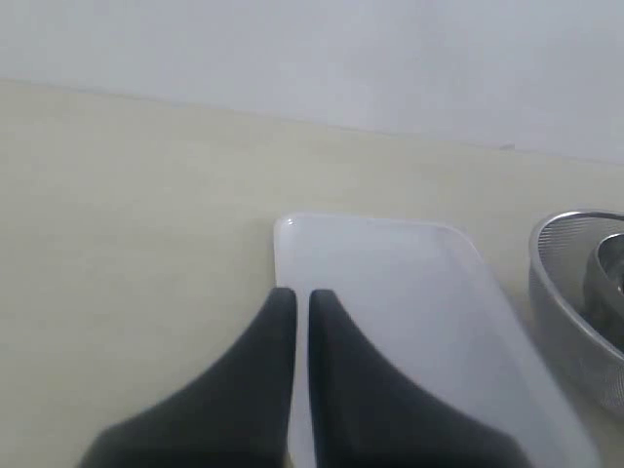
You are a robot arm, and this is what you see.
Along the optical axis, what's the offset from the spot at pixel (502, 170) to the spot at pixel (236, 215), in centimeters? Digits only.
-18.0
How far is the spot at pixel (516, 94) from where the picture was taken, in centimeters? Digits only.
65.5
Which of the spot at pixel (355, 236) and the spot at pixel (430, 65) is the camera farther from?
spot at pixel (430, 65)
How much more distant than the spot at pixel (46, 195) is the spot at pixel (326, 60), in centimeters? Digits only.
18.6
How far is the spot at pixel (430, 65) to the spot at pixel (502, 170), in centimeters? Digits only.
16.8
